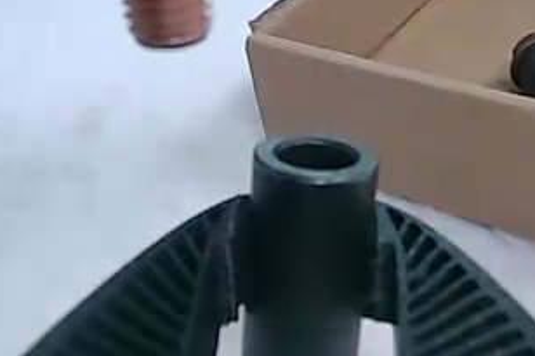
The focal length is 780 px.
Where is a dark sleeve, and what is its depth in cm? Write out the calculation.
Position in the image: (310, 252)
Endpoints: (234, 268), (395, 258)
Size in the image = sqrt((395 - 234)**2 + (268 - 258)**2) = 161 px
Real size ~ 2.5 cm
Distance = focal length * real size / size in the image = 780 * 2.5 / 161 = 12.1 cm
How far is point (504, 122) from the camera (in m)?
0.175
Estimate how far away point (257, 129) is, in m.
0.247
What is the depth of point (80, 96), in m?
0.272
